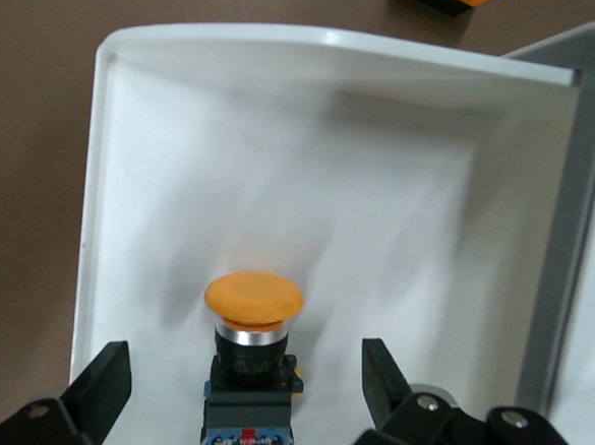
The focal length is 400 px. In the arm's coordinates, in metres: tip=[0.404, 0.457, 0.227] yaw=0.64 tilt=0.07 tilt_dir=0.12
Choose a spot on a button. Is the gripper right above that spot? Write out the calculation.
Button: at (251, 338)
Where the gripper would land: (245, 345)
Error right in the image ≈ 0.003 m
Error up in the image ≈ 0.013 m
Image right, in the arm's axes = (cos(yaw), sin(yaw)) = (cos(0.64), sin(0.64)) = (0.802, 0.597)
Image up, in the arm's axes = (-sin(yaw), cos(yaw)) = (-0.597, 0.802)
Move = error right * image right + error up * image up = 0.003 * (0.802, 0.597) + 0.013 * (-0.597, 0.802) = (-0.005, 0.012) m
New position = tip + move = (0.404, 0.457) + (-0.005, 0.012) = (0.399, 0.469) m
Distance to move = sqrt((-0.005)^2 + 0.012^2) = 0.013 m
Lined up (within 0.02 m)? 0.013 < 0.02, so yes
